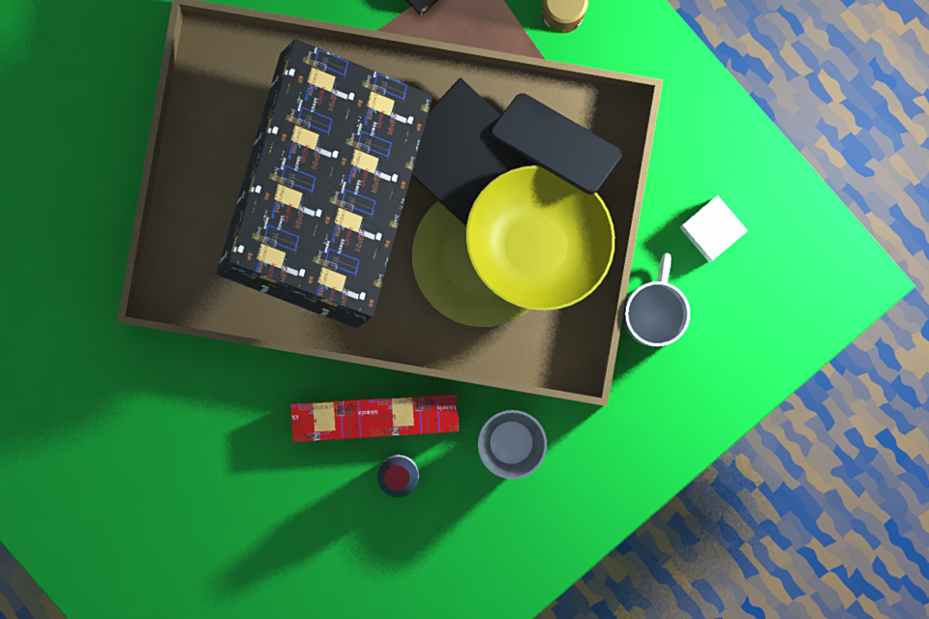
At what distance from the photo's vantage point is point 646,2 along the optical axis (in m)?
4.131

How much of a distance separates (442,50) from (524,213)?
0.726 feet

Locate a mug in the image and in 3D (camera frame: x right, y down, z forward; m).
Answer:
[657,310], at (0.237, 0.002, 4.121)

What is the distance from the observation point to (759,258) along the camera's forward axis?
13.536ft

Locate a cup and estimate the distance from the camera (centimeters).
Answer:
(512, 444), 411.8 centimeters

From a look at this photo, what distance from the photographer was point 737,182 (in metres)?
4.127

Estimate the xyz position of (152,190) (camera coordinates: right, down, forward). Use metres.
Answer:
(-0.383, -0.147, 4.117)

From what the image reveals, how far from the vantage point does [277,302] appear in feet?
13.523

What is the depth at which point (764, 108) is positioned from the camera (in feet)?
15.878

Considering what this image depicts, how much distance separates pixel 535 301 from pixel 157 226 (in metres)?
0.481

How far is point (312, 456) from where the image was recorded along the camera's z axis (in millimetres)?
4122

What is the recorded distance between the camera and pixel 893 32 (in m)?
4.841

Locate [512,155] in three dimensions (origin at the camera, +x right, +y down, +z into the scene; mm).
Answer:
(58, -187, 4077)

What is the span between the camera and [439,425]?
408.1 centimetres

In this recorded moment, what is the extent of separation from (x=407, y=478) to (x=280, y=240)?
334 mm

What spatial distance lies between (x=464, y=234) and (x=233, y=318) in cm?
30.1
